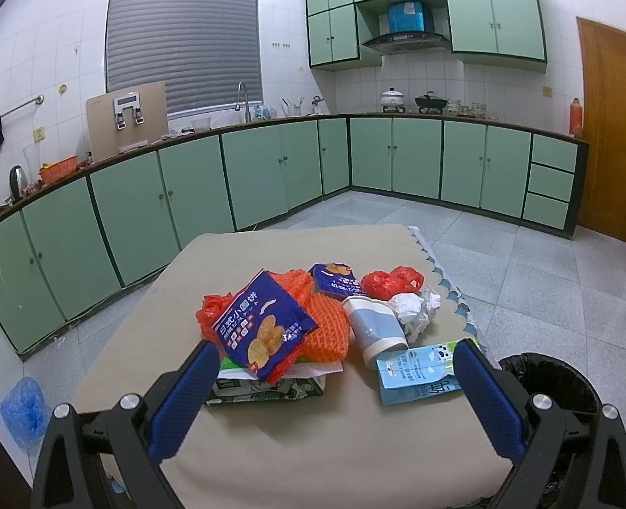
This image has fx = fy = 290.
Looking at point (429, 149) and point (184, 193), the camera sits closer to point (184, 193).
The camera's distance to point (200, 167) comes out to 1.67 m.
Weighing point (138, 362) against point (426, 62) for camera distance, the nearer is point (138, 362).
A string stretched from point (466, 169) to point (426, 62) would measure 1.30 m.
Point (386, 65) is at a depth of 2.54 m.
